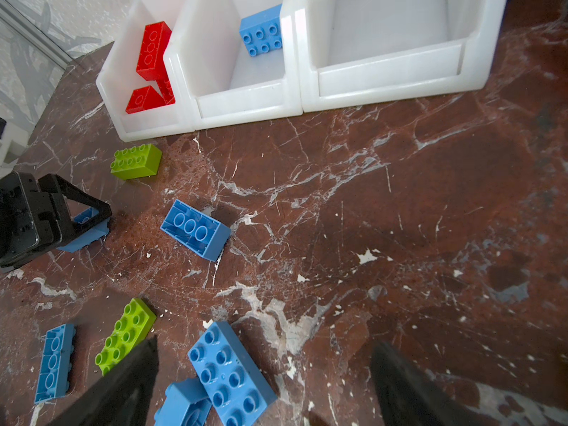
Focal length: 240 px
pixel (67, 355) depth (from camera)	23 centimetres
pixel (270, 385) z distance from camera	17 centimetres
depth to pixel (295, 305)	18 centimetres
pixel (476, 318) → pixel (59, 225) length	33 centimetres
